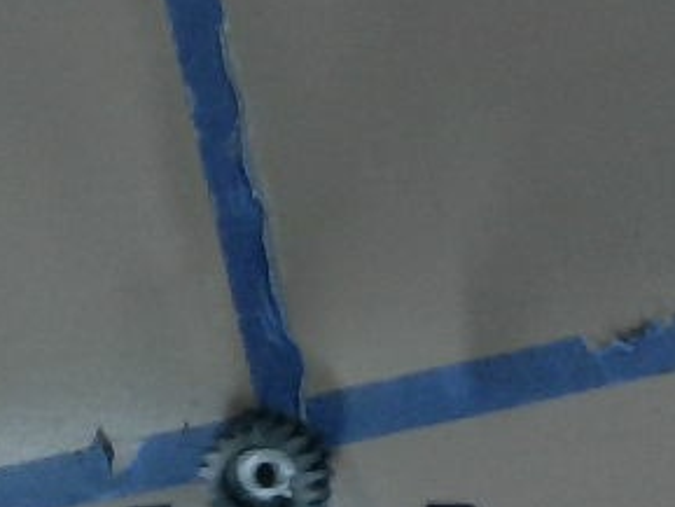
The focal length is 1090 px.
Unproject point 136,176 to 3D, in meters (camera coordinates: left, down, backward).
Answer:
(0.037, -0.014, -0.196)

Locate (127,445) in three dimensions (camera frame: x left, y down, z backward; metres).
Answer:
(0.039, 0.036, -0.201)

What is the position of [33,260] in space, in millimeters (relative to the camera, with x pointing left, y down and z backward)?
(56, 1, -197)

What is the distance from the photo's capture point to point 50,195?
19.6cm

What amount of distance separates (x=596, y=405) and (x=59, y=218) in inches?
4.06

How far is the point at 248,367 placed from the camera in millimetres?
201

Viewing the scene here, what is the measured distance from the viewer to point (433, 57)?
0.644 feet

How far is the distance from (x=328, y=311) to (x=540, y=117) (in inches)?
2.03

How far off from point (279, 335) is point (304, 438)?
0.019 meters

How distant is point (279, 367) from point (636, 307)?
0.065m

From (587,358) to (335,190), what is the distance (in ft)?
0.178

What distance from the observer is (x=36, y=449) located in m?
0.201

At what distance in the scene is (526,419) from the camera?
20.4cm

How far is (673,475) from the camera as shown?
0.206m

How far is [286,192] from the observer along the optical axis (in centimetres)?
19.8

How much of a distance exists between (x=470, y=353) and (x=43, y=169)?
85 mm

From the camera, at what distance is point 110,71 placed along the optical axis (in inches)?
7.65

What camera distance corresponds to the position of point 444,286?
201mm
